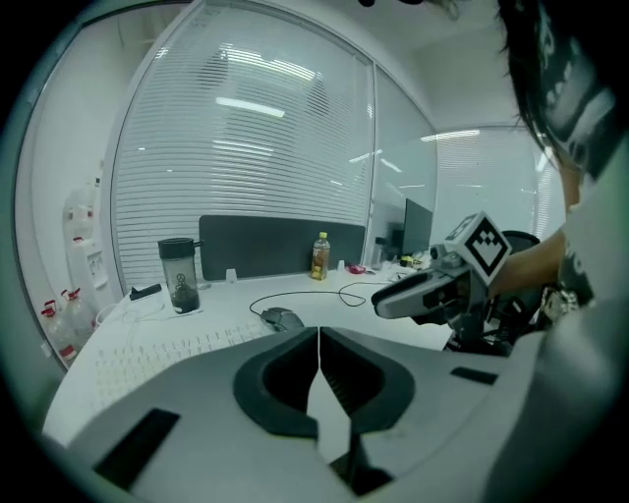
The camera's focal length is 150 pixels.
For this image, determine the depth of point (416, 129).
Approx. 41.5 in.

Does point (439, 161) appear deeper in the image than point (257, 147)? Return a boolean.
True

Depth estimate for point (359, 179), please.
Approx. 31.1 in.

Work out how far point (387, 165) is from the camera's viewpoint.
Approx. 35.3 in.

